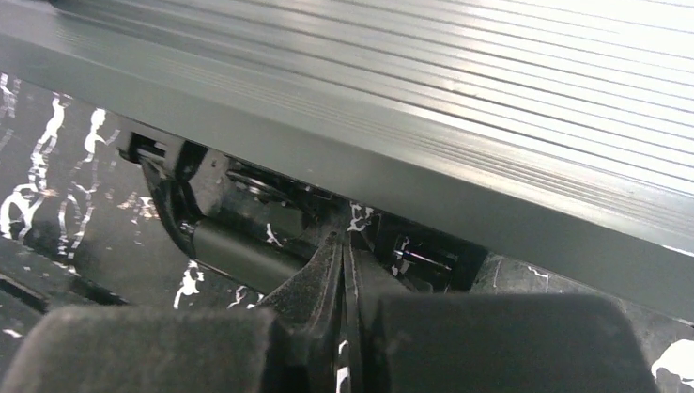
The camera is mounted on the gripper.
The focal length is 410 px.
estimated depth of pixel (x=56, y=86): 13 centimetres
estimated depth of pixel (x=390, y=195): 9 centimetres
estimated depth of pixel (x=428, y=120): 9 centimetres
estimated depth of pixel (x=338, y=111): 9 centimetres
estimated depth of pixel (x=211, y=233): 19 centimetres
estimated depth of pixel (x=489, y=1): 8 centimetres
